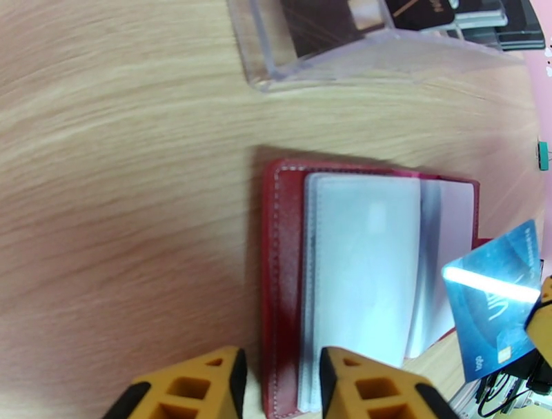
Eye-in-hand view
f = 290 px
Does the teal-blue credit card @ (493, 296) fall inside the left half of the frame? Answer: no
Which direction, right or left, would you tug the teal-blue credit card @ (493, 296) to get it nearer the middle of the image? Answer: left
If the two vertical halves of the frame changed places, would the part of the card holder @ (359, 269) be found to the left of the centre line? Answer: yes
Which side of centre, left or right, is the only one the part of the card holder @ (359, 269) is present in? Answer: right
